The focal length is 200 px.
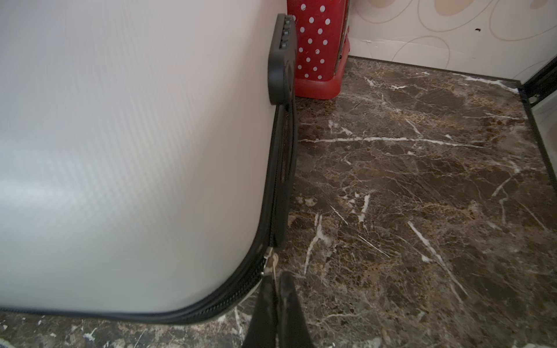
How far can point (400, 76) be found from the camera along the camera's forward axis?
0.372 m

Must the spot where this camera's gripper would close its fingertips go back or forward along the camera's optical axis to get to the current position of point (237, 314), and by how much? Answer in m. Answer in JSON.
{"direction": "forward", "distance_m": 0.116}

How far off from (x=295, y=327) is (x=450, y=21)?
0.509 metres

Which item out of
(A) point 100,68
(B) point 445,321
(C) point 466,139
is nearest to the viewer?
(A) point 100,68

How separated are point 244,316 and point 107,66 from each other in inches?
9.19

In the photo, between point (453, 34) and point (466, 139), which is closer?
point (466, 139)

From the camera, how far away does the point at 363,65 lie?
392 millimetres

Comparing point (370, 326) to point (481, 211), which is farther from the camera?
point (481, 211)

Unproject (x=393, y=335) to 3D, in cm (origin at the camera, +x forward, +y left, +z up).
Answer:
(19.8, -11.9, -15.5)

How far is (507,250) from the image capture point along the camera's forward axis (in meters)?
0.229

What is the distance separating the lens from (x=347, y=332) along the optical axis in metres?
0.201

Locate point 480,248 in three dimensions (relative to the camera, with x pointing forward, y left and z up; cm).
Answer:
(23.1, -24.2, -8.4)

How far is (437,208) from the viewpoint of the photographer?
0.835ft

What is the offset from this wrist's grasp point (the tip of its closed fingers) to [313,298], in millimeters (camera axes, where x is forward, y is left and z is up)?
(120, -39, -80)

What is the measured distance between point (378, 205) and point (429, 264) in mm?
80

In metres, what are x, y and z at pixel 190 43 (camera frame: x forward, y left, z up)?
(0.064, 0.029, 0.040)

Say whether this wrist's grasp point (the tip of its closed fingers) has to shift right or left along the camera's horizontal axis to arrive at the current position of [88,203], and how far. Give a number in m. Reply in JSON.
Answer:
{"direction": "left", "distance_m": 0.048}

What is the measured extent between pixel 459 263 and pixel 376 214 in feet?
0.323

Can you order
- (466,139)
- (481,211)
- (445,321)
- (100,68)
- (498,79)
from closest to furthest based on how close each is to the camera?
(100,68)
(445,321)
(481,211)
(466,139)
(498,79)

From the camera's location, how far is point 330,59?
287 mm

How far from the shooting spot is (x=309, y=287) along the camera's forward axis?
8.68 inches

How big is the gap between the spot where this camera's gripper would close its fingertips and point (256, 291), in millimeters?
148

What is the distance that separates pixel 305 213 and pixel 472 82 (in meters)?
0.391

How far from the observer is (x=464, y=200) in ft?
0.845

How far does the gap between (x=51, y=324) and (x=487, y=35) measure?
0.743 metres

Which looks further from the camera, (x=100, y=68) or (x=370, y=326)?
(x=370, y=326)

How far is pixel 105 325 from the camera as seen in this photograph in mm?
213
